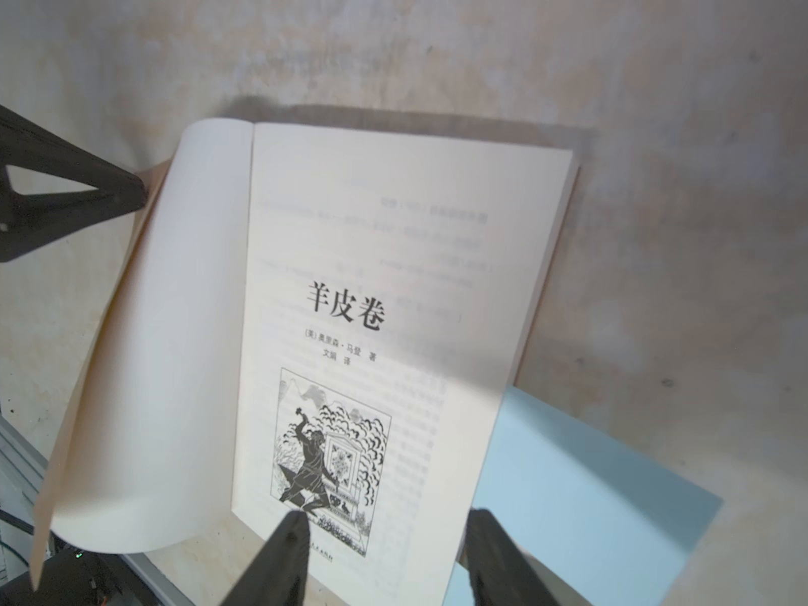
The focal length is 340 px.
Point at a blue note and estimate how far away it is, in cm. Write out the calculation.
Pixel: (589, 498)
Opposite edges: (546, 567), (616, 442)
Apparent size = √((616 - 546)² + (567 - 442)²) = 143 px
True size ≈ 5.2 cm
Depth = focal length × true size / apparent size = 340 × 5.2 / 143 = 12.4 cm
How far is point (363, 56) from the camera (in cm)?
14.5
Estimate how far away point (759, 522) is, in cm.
10.7
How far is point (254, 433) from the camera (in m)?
0.19
